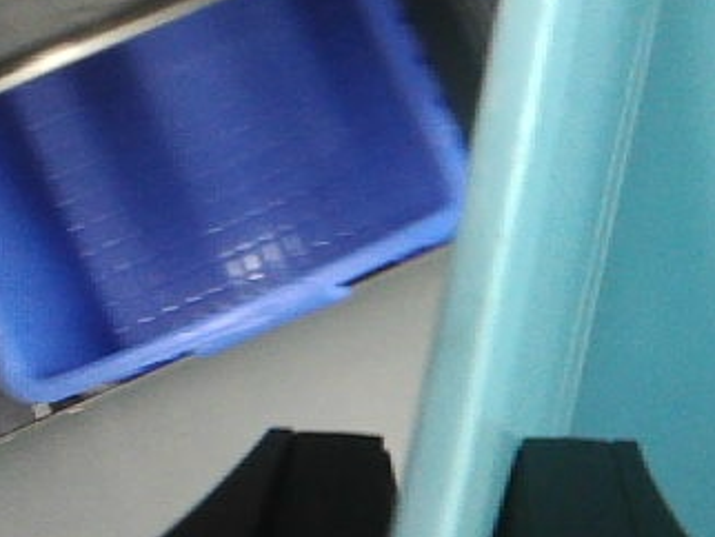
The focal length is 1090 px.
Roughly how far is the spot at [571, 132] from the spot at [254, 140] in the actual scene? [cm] 77.4 centimetres
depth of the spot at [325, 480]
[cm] 10.6 centimetres
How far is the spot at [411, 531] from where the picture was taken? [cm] 9.2 centimetres
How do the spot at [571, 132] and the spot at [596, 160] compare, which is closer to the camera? The spot at [571, 132]
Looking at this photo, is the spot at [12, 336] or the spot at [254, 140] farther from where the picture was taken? The spot at [254, 140]
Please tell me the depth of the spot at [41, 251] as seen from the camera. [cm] 85.4 centimetres
